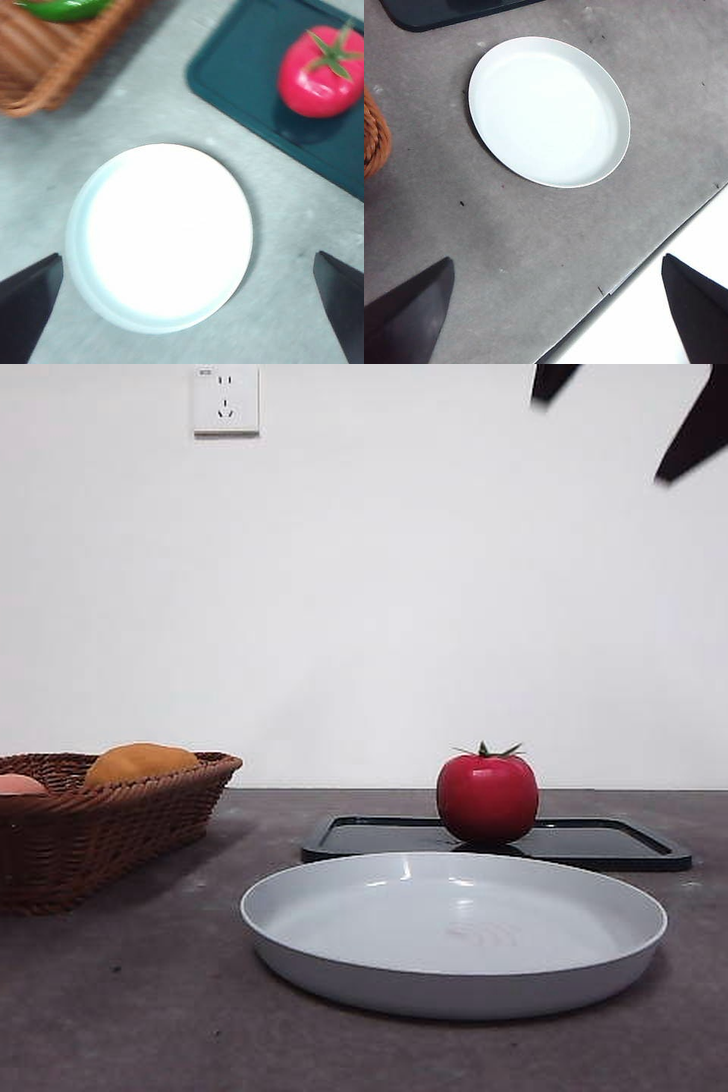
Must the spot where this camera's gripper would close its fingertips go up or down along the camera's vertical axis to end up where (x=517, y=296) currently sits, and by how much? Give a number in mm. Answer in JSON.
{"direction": "down", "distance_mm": 74}

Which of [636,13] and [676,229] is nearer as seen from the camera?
[676,229]

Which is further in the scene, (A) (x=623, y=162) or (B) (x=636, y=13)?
(B) (x=636, y=13)

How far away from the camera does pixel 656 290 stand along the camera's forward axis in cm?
36.0

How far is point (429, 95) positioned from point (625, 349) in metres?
0.316

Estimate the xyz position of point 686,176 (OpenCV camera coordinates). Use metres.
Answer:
(0.177, -0.007, 0.429)

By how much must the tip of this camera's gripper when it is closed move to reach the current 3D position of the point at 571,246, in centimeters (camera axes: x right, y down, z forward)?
(2.0, 3.6, 22.4)

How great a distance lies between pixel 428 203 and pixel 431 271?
22.0 cm

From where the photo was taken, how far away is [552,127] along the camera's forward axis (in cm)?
38.7

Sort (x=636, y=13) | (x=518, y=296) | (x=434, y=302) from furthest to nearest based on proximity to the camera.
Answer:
(x=636, y=13) > (x=518, y=296) > (x=434, y=302)

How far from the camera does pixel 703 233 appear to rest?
40.6cm

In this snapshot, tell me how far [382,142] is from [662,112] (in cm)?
34.5

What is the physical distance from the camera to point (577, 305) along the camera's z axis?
0.329 m

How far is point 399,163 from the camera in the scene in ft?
1.055

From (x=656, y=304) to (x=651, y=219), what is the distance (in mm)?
92

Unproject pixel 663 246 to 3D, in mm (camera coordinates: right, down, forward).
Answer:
(132, 73, 383)

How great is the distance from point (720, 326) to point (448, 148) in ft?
0.988

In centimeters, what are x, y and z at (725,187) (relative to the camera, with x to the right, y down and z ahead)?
(23.5, 0.7, 44.5)

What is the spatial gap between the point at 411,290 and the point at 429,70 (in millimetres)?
317

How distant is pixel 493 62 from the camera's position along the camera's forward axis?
15.07 inches

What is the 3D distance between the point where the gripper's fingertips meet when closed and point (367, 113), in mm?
211

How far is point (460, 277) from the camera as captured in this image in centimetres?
30.4

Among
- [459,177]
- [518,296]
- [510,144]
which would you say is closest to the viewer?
[518,296]

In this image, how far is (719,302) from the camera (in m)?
0.085

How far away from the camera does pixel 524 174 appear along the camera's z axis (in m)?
0.349

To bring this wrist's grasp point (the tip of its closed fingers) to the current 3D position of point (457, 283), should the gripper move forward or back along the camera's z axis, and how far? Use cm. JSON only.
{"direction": "forward", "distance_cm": 17.9}

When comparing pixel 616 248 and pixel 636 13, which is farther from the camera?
pixel 636 13
